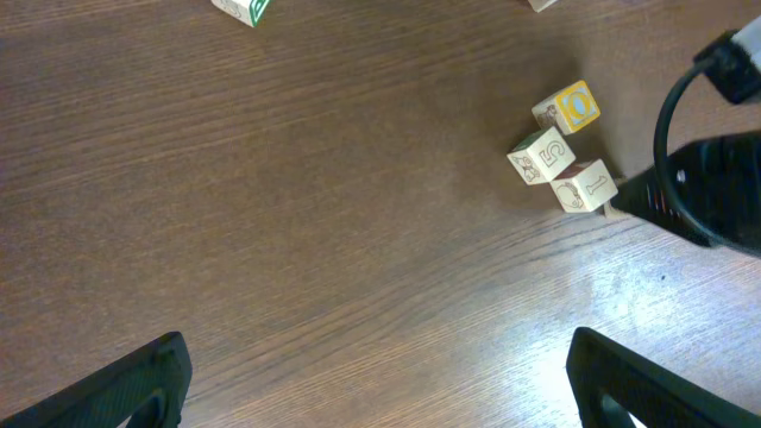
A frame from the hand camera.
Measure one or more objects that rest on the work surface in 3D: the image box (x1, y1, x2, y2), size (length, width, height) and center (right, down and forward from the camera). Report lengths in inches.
- white wooden block: [508, 127, 576, 185]; [1.3, 1.3, 1.2]; [4.7, -1.7, 11.7] in
- white wooden block: [532, 81, 600, 136]; [1.3, 1.3, 1.2]; [5.7, -3.2, 11.9] in

